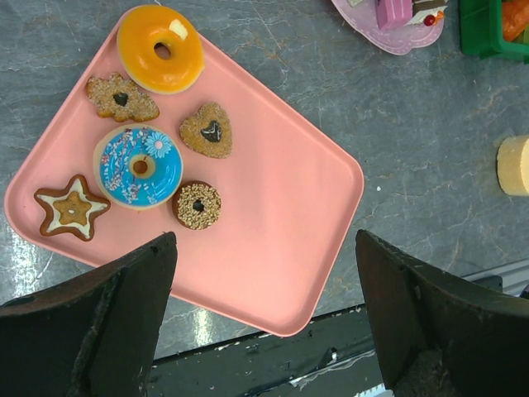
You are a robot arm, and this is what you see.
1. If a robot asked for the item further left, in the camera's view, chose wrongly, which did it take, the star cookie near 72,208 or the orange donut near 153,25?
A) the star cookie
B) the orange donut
B
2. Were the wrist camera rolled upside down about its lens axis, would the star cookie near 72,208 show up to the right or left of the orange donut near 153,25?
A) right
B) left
A
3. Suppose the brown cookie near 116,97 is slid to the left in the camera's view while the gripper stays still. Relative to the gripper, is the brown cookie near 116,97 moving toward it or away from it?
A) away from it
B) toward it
A
